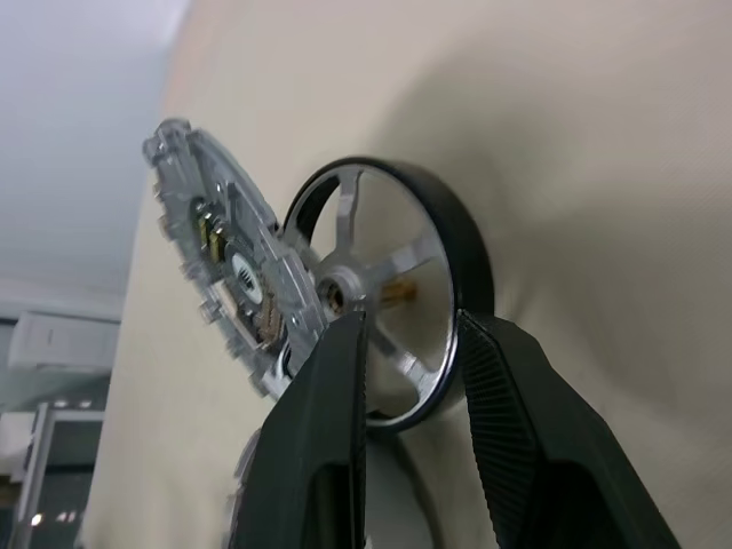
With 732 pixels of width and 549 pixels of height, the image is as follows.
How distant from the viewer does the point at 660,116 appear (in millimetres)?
93

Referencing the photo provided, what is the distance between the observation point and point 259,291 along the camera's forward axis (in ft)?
0.45

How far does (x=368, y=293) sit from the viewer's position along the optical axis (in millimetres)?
128

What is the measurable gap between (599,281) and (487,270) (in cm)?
3.0

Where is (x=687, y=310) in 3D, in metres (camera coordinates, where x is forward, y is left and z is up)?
(0.083, -0.061, -0.007)

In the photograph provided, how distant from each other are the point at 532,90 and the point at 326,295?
8.1 centimetres

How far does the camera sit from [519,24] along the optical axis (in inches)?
5.02

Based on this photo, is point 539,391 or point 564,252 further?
point 564,252

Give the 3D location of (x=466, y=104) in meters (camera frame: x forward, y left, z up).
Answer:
(0.141, -0.033, 0.054)

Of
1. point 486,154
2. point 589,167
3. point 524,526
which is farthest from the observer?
point 486,154

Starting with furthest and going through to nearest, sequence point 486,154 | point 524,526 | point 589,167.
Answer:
point 486,154 > point 589,167 > point 524,526

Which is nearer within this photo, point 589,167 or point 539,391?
point 539,391

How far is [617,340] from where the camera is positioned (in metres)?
0.09

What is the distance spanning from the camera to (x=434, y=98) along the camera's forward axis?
6.06 inches

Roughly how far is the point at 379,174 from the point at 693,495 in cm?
10.4

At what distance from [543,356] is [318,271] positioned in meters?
0.08

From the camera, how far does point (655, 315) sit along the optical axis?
87 mm

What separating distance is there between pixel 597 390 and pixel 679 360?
1.7 cm

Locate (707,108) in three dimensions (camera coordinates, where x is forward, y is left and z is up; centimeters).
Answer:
(8.6, -6.7, 3.2)

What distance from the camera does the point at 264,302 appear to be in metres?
0.14

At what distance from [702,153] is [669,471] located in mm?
60

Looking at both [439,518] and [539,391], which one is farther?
[439,518]

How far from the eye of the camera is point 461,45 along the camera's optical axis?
145 millimetres
